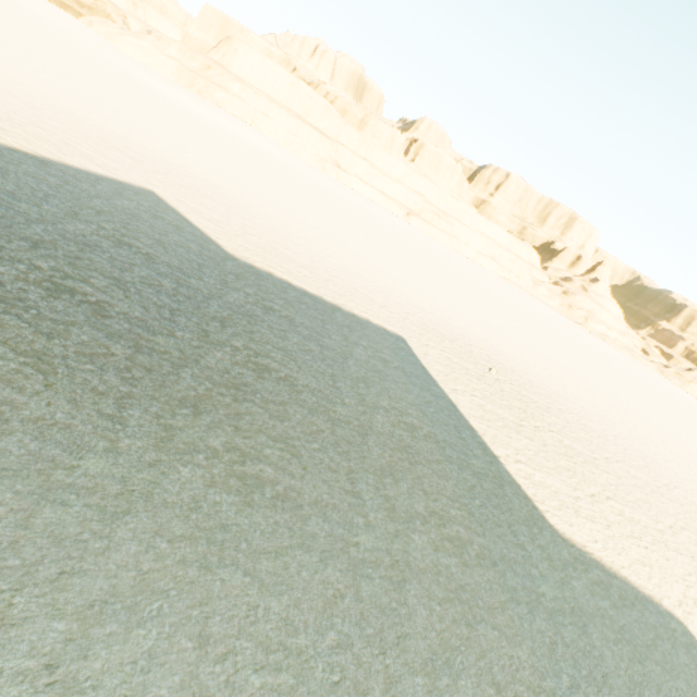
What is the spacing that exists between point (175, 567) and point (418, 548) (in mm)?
3747

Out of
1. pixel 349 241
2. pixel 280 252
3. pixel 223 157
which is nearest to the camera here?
pixel 280 252

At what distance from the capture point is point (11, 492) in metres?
5.02

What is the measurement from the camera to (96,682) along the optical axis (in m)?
3.78

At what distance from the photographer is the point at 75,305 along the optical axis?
8831 mm

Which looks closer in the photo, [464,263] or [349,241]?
[349,241]

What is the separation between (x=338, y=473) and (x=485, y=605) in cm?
311

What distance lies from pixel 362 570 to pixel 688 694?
625 cm

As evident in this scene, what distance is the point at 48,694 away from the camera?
3.59 m

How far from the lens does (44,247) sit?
10.2 meters

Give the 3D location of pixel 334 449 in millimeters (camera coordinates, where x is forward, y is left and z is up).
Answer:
(8658, 238, -1861)

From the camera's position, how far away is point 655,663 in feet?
24.3

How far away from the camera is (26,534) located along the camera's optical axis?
15.3 ft

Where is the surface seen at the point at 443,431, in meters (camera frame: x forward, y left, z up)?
(11.92, -2.45, -2.13)

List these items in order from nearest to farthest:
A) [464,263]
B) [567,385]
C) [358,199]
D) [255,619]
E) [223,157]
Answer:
[255,619]
[567,385]
[223,157]
[358,199]
[464,263]

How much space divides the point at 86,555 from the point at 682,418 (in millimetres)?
55690

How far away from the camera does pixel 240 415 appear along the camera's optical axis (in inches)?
323

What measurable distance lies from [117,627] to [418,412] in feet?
29.3

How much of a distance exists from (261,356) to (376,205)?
69.8m

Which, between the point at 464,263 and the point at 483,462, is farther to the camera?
the point at 464,263

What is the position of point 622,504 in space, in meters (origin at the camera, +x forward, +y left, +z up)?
(13.78, -8.54, -4.83)

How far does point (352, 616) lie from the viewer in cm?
547

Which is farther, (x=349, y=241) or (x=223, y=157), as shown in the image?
(x=223, y=157)
